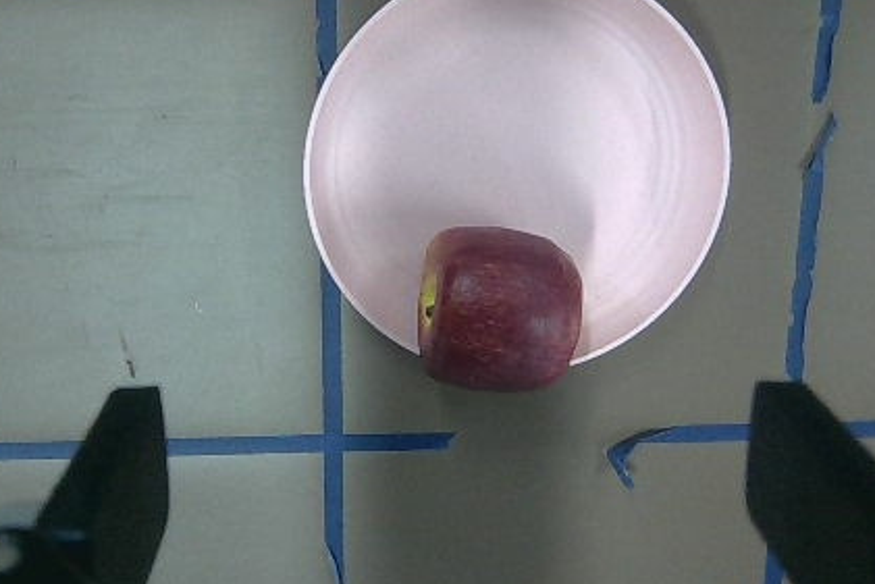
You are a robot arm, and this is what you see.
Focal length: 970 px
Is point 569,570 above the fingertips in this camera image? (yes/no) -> No
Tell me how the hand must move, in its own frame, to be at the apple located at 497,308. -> Right by 3.1 centimeters / down by 6.9 centimeters / forward by 24.1 centimeters
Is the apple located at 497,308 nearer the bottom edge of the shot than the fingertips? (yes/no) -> No
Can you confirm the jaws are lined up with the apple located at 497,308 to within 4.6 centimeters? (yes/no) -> No
